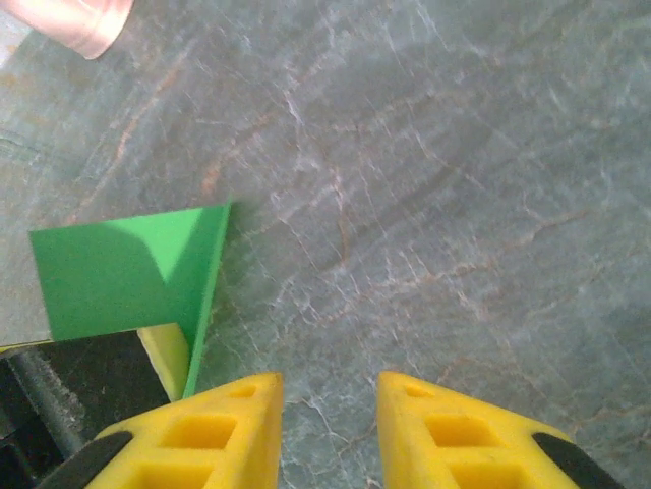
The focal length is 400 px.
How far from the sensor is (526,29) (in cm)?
13.4

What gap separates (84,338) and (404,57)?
6.14 inches

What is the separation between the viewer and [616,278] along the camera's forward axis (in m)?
0.105

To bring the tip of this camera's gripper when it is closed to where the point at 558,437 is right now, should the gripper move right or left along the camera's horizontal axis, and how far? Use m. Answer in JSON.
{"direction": "right", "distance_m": 0.036}

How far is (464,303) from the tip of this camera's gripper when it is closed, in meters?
0.056

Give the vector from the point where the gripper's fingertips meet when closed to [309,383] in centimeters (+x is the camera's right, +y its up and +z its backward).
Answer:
(-0.8, -1.9, -5.9)

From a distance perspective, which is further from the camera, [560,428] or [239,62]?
[239,62]

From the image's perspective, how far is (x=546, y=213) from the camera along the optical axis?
0.118 meters

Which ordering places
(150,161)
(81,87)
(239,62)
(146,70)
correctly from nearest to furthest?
(239,62)
(150,161)
(146,70)
(81,87)

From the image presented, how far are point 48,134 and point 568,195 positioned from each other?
437mm

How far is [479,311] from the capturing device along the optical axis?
0.404 ft

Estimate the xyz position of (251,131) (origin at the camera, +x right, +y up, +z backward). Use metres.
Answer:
(-0.040, 0.056, -0.204)

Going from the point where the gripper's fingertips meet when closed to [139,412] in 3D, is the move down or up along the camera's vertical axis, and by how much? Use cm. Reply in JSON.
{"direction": "down", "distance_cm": 2.3}

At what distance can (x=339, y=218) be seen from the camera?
16.1 centimetres

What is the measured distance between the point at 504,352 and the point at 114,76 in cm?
34.3

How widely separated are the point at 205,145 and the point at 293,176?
0.074 metres

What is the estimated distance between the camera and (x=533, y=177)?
12.3 centimetres

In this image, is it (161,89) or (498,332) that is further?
(161,89)

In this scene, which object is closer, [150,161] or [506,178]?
[506,178]

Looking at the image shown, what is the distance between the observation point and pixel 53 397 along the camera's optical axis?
0.117 m

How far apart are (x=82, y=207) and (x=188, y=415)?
285 mm

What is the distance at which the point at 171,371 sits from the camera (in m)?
0.149

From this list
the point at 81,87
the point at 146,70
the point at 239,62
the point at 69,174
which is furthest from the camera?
the point at 81,87

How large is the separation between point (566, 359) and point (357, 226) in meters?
0.081

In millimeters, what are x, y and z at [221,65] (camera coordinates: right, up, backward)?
(-64, 103, -233)

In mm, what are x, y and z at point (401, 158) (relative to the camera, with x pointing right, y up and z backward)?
(27, 31, -151)

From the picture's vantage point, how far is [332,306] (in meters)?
0.154
